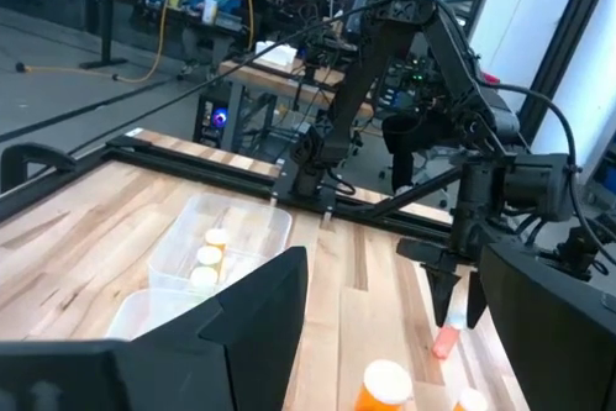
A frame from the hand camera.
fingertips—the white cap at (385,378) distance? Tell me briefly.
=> The white cap at (385,378) is located 31.6 centimeters from the end effector's fingertips.
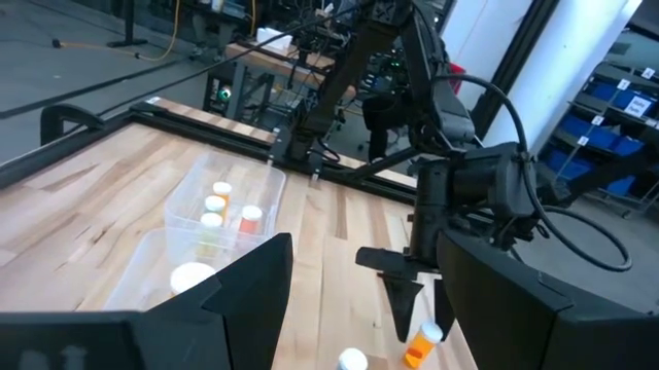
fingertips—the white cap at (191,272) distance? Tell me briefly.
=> The white cap at (191,272) is located 28.3 centimeters from the end effector's fingertips.
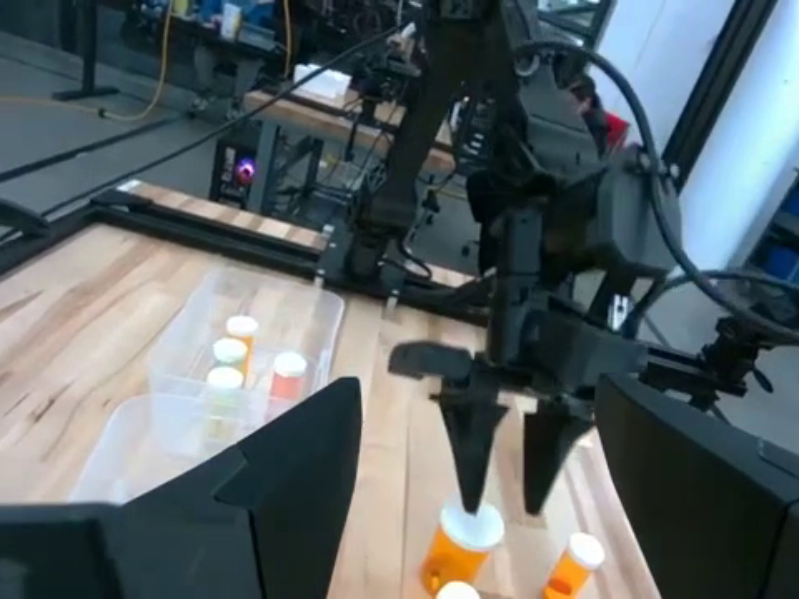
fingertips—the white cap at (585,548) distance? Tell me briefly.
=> The white cap at (585,548) is located 34.9 centimeters from the end effector's fingertips.
